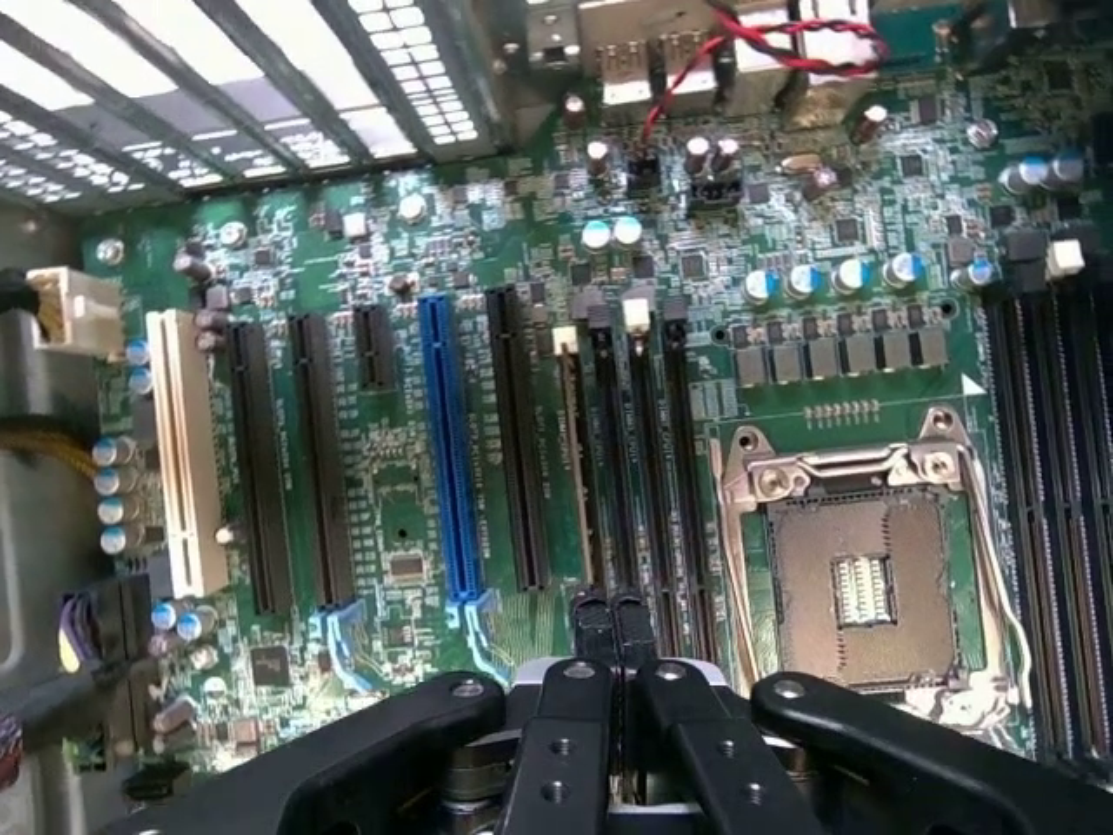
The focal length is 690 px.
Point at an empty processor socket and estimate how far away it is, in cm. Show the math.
Pixel: (861, 583)
Edges: (779, 601), (947, 585)
Span in the image = sqrt((947 - 779)^2 + (601 - 585)^2) = 169 px
True span ≈ 4.8 cm
Distance from the camera = focal length * true span / span in the image = 690 * 4.8 / 169 = 19.6 cm
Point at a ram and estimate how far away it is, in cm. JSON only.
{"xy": [573, 472], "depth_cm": 20.6}
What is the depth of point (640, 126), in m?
0.206
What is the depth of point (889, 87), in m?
0.201
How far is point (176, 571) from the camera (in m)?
0.201
